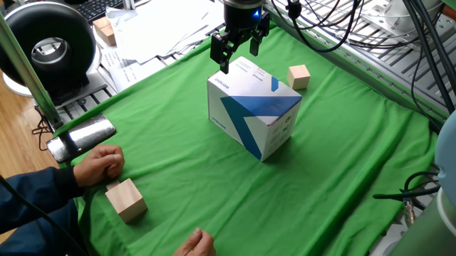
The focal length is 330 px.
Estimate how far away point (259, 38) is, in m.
0.722
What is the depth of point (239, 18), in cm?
62.0
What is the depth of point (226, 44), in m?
0.680
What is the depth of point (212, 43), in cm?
65.9
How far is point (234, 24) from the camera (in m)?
0.633
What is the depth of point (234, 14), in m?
0.617
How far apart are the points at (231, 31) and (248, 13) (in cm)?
5.3
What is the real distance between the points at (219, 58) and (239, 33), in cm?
6.4
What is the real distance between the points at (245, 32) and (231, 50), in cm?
4.8
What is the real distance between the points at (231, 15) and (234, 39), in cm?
5.6
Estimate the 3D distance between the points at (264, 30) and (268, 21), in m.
0.023
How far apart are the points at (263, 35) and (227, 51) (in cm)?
10.9
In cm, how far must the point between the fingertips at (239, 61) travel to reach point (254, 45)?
4.8
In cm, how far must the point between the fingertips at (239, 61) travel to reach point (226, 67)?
5.3
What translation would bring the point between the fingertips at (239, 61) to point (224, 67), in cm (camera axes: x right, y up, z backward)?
-3.5, -2.1, 3.6
